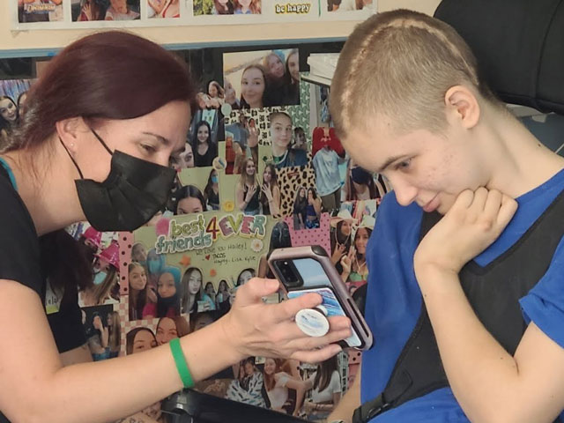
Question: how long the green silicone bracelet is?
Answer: I'd say 0.06 m.

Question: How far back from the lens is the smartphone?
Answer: 1.27 m, roughly.

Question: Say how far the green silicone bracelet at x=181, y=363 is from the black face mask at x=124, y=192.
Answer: Around 0.25 m, point to point.

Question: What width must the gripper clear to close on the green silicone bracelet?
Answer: I'd put it at 0.01 m.

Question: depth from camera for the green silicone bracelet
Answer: The camera is 1.28 m from the green silicone bracelet.

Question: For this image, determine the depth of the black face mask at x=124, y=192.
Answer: Around 1.42 m.

